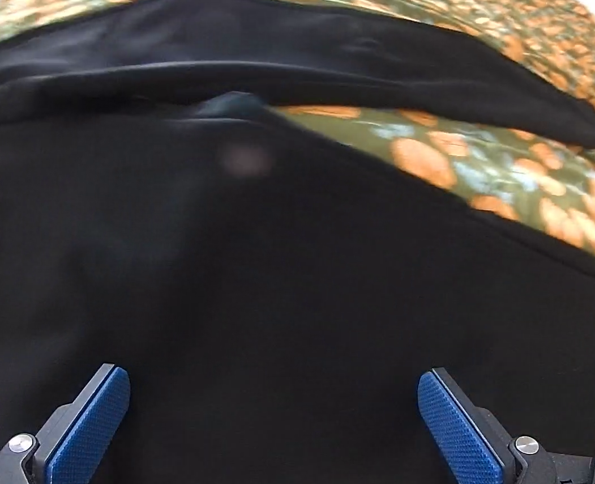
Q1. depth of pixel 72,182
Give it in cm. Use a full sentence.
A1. The camera sees pixel 72,182 at a depth of 16.7 centimeters.

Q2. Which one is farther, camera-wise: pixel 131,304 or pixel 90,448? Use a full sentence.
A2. Ranking pixel 131,304 and pixel 90,448 by depth, the farther comes out as pixel 131,304.

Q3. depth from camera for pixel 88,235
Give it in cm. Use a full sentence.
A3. The estimated depth of pixel 88,235 from the camera is 15.1 centimeters.

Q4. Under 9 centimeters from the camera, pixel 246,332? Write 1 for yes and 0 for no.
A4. 0

